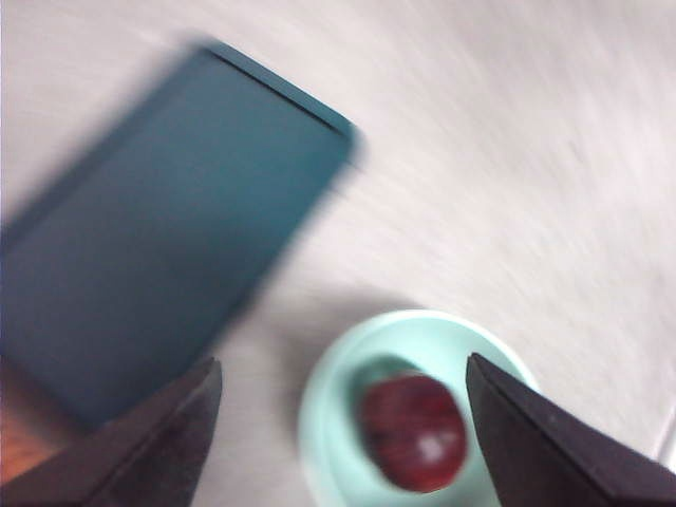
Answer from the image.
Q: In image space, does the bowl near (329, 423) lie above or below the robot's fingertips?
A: The bowl near (329, 423) appears below the robot's fingertips in the image.
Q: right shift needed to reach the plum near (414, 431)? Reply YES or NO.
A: YES
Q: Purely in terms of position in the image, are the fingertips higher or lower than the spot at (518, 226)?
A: The fingertips are lower in the image.
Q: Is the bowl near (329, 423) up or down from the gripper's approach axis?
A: It's down.
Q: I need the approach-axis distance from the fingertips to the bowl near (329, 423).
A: Something like 126 mm.
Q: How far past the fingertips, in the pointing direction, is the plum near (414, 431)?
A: Around 83 mm forward.
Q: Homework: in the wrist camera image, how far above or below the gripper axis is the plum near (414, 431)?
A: Approximately 91 mm down.
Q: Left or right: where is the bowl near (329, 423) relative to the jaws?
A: Left, I think.
